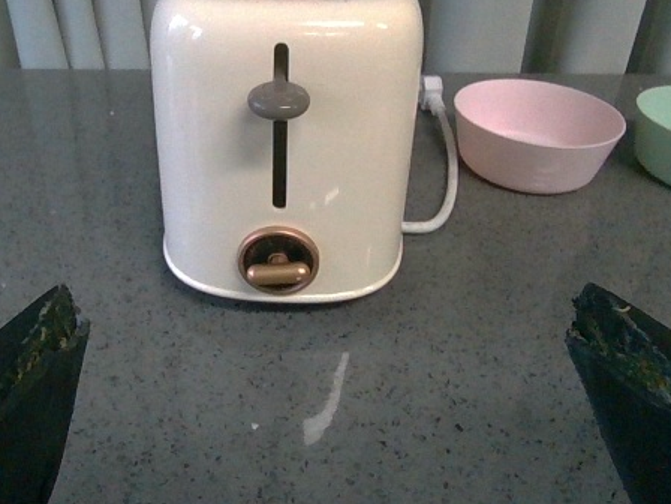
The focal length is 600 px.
Q1. Q: how far are the fingertips from the green bowl at x=667, y=150 in centimeters?
A1. The straight-line distance between the gripper tips and the green bowl at x=667, y=150 is 41.3 centimetres.

Q2. how much do we shift the wrist sideways to center the fingers on the pink bowl at x=523, y=158
[centimeters]
A2. The left/right gap between the gripper fingers and the pink bowl at x=523, y=158 measures 16.4 centimetres right.

Q3. The pink bowl at x=523, y=158 — how far ahead of the fingertips along the approach axis in centimeters?
A3. The axial distance from the jaws to the pink bowl at x=523, y=158 is 26.6 centimetres.

Q4. i need the depth for the toaster at x=286, y=77
[centimeters]
A4. The depth of the toaster at x=286, y=77 is 24.2 centimetres.

Q5. Is my end effector aligned on the toaster at x=286, y=77 inside 0.9 centimetres? Reply YES or NO.
A5. NO.

